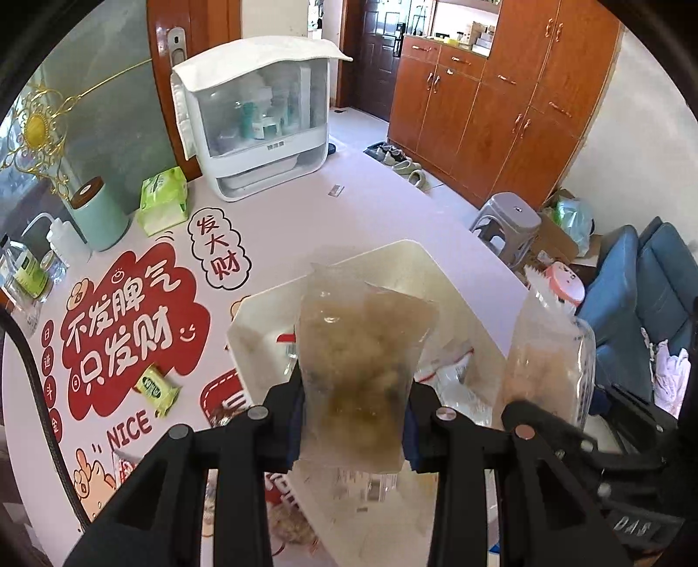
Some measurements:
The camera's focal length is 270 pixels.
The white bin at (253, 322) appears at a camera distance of 0.291m.
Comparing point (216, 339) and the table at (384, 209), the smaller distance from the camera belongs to point (216, 339).
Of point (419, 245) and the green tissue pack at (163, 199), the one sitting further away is the green tissue pack at (163, 199).
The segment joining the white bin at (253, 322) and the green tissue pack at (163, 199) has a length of 0.325m.
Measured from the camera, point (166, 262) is 0.386m away.
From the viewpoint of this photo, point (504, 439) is 0.066m away.
